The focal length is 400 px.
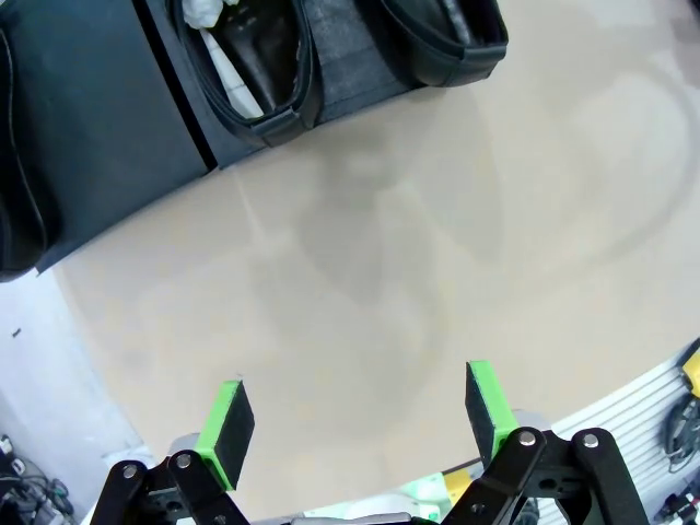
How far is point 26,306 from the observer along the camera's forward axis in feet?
4.430

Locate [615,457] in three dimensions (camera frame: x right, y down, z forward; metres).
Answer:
(0.065, 0.047, 0.075)

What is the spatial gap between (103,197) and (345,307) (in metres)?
0.240

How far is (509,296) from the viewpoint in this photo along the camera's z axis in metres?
0.371

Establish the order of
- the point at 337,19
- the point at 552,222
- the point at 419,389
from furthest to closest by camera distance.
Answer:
1. the point at 419,389
2. the point at 552,222
3. the point at 337,19

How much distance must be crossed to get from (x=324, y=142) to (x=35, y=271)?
1649mm

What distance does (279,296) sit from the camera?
0.371 m

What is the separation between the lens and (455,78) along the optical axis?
0.208 meters

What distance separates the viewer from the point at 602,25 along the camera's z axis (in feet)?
1.009

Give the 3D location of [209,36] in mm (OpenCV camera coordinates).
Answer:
(-93, -152, 217)

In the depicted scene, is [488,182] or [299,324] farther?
[299,324]

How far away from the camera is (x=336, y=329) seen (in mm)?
378

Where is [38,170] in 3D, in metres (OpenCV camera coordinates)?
(-0.273, -0.086, 0.262)

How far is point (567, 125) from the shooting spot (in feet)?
1.095

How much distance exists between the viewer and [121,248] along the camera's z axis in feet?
1.183

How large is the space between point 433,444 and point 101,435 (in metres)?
1.752

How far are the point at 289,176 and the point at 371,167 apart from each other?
74mm

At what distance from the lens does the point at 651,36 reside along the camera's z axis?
0.305 metres

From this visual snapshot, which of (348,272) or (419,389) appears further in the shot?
(419,389)

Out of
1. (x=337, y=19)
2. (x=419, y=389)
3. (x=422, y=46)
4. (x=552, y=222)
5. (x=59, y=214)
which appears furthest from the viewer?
(x=419, y=389)

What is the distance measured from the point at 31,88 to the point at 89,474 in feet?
6.917

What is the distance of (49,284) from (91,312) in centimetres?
136.3

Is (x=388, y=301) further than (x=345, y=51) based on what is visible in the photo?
Yes
